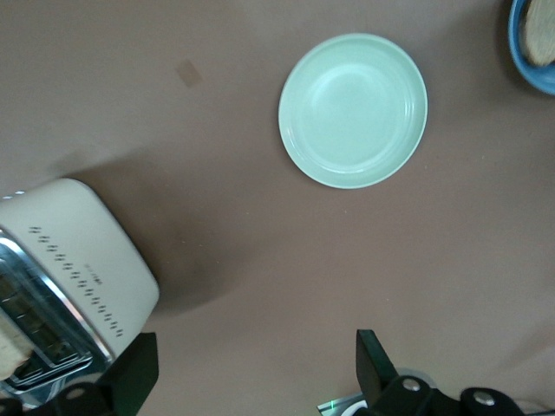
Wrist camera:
(1) From the middle of the image, which direction, right or left, should a sideways sweep go so that it meets the toaster on its way to the border?
Solution: Left.
(2) If this photo were cut into a left photo and a right photo, which one, right or left, would the toaster mostly fit into?
Solution: Left.
